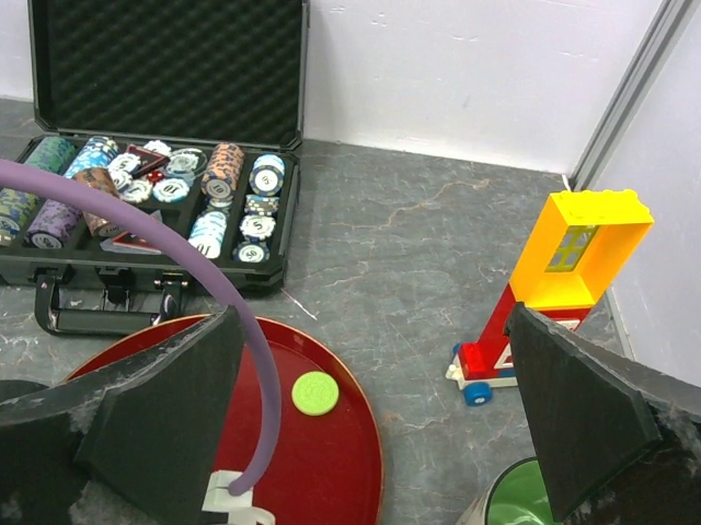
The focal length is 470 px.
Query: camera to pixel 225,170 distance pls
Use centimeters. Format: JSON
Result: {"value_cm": 56.8}
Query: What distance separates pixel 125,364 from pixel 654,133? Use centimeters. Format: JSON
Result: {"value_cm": 68.0}
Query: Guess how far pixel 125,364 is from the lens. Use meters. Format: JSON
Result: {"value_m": 0.100}
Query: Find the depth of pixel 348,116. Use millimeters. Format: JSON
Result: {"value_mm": 730}
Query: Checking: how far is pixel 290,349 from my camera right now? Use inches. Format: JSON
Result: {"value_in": 19.2}
